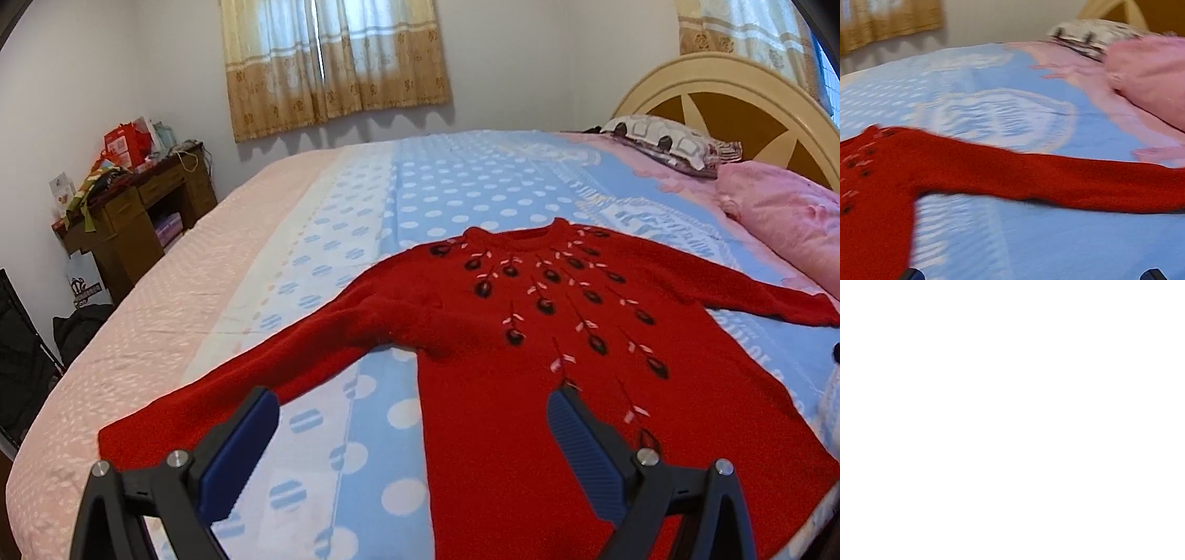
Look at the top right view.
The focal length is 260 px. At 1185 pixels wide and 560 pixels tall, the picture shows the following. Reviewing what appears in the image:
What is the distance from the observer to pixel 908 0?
5.998 ft

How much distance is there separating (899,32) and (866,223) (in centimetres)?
213.9

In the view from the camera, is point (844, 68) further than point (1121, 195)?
Yes

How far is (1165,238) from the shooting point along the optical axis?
0.210 metres

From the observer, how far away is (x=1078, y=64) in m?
0.863

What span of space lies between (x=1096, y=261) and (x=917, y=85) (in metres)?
0.703

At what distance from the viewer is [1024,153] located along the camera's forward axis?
391mm

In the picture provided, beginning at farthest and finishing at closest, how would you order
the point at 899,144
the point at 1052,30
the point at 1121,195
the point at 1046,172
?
the point at 1052,30 > the point at 899,144 > the point at 1046,172 > the point at 1121,195

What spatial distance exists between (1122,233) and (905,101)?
23.03 inches

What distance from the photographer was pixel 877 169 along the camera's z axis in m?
0.355

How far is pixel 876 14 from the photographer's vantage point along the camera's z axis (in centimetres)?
180.2

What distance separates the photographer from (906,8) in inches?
73.15

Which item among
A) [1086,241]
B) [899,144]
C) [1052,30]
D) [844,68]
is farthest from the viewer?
[844,68]

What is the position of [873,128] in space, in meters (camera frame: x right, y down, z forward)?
(-0.285, -0.037, 0.482)

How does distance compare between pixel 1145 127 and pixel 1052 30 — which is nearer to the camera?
pixel 1145 127

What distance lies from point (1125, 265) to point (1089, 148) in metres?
0.223

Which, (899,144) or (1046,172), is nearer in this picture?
(1046,172)

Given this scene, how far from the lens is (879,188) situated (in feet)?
1.022

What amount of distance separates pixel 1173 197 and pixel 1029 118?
12.00 inches

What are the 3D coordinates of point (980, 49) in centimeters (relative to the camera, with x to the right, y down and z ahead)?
(-15.5, -43.6, 117.8)

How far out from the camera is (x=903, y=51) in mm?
2084

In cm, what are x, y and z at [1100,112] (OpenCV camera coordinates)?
(17.8, -6.0, 50.9)

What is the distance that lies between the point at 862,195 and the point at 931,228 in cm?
12.8
